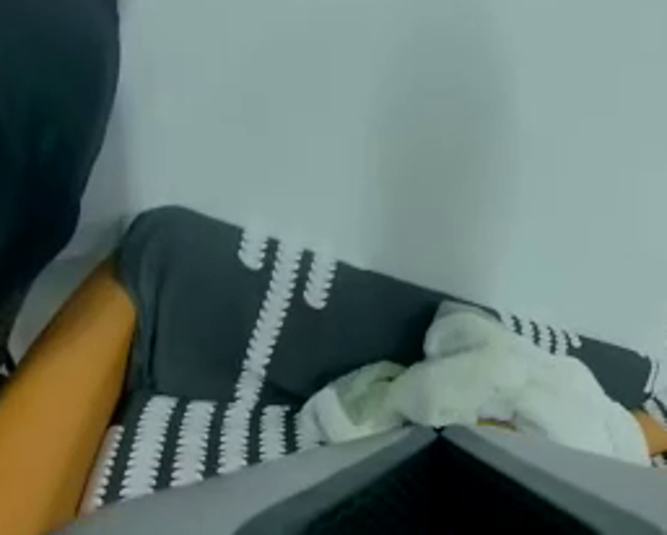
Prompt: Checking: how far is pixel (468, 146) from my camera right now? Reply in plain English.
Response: About 70.2 cm from the camera.

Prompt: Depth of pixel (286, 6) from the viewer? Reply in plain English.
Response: Looks like 56.4 cm.

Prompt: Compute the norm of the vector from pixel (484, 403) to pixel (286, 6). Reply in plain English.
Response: Straight line: 76.9 cm.

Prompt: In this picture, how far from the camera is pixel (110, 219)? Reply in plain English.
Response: About 66.3 cm.

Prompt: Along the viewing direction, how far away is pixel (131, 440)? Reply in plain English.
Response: 56.8 cm.

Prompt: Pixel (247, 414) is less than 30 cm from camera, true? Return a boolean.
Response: False

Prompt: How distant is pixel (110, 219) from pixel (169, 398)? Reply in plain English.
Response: About 32.2 cm.

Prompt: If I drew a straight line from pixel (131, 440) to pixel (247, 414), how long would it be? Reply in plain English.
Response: My estimate is 20.9 cm.

